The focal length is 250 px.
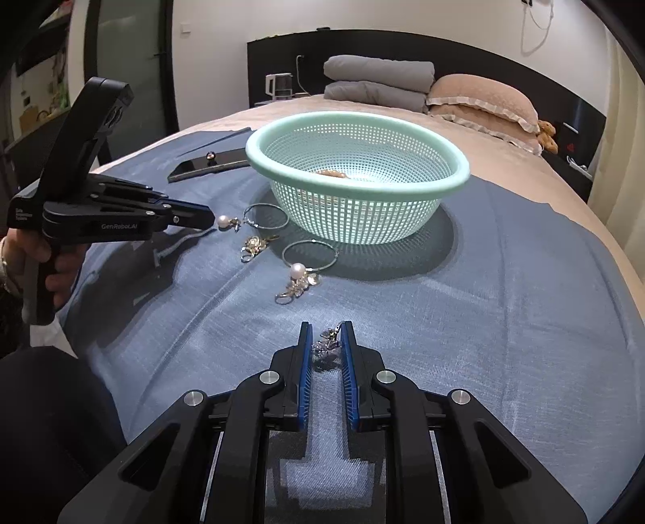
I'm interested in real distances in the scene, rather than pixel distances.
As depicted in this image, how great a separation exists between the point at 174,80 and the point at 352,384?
205.2cm

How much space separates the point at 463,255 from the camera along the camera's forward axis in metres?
0.195

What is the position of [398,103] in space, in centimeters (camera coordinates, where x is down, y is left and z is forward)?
(-85.7, -39.8, 104.4)

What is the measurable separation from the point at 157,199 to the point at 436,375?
251mm

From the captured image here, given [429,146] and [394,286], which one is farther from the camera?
[429,146]

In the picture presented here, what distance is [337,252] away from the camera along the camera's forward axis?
0.637ft

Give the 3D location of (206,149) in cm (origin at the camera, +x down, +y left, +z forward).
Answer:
(-23.4, 22.9, 41.2)

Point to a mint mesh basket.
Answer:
(455,165)

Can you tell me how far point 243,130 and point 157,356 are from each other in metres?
0.530

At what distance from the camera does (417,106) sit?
1017mm

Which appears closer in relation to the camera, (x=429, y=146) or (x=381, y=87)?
(x=429, y=146)

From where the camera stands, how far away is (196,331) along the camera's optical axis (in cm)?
13.9

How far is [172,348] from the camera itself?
131mm

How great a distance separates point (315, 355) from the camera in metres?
0.126

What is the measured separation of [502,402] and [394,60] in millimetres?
1673

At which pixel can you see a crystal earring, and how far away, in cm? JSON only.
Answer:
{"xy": [327, 346], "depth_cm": 12.3}

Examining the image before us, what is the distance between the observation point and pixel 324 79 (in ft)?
4.714

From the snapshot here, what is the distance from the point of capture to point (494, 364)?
12.0cm

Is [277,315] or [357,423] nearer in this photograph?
[357,423]
